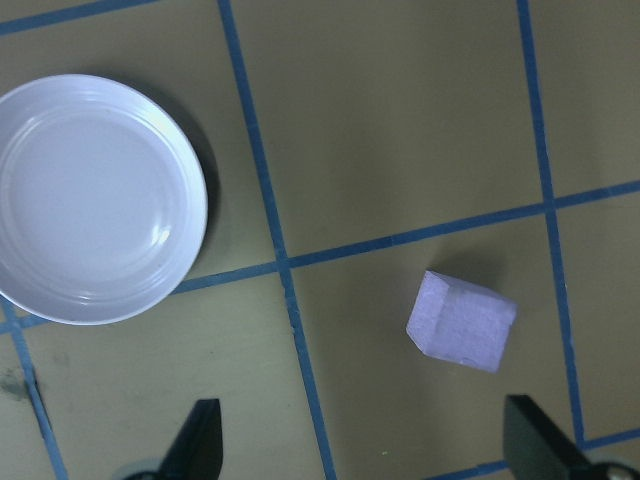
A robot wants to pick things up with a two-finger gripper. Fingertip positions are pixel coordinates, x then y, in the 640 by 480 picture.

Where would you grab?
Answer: [[410, 345], [504, 290]]

